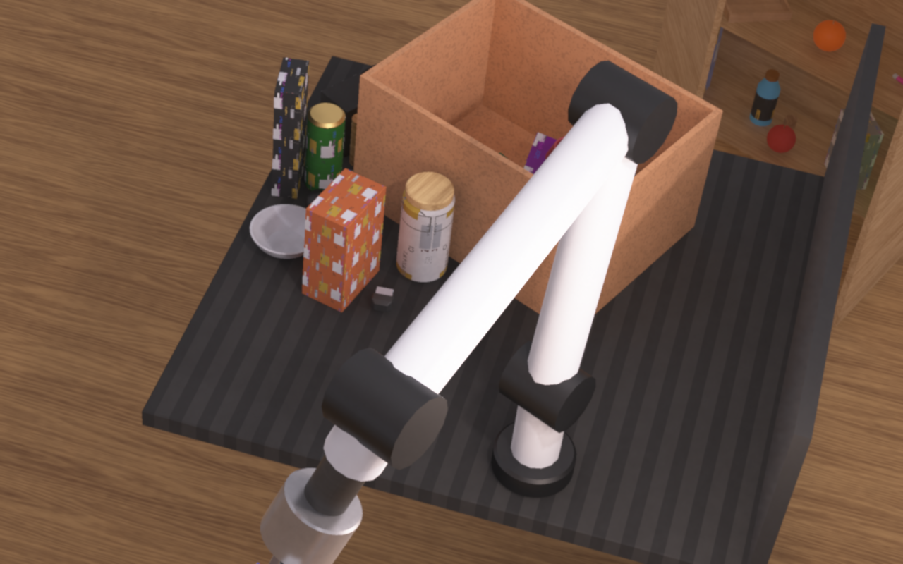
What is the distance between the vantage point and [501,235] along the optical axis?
182.6 cm

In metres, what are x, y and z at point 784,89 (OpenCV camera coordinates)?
(0.758, -0.439, 4.198)

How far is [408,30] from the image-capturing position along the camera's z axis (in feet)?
14.12

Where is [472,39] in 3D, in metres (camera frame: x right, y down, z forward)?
(0.031, -0.355, 2.704)

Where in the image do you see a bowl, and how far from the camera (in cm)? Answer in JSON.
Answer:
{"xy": [280, 230], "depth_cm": 260.1}

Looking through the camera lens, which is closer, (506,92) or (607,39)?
(506,92)

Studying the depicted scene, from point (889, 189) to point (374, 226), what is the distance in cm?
140.3

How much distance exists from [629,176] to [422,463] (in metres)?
0.53

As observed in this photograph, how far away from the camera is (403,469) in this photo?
2324 millimetres

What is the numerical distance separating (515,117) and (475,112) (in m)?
0.07

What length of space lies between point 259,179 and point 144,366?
1.888ft

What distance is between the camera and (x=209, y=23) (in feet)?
13.97

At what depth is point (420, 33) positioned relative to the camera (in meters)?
4.30

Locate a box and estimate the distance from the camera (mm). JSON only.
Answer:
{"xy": [290, 127], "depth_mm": 2562}

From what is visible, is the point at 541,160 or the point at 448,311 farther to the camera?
the point at 541,160

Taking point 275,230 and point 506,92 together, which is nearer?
point 275,230

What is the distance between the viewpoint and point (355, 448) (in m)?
1.72

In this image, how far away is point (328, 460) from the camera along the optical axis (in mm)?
1747

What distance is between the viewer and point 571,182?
6.159 feet
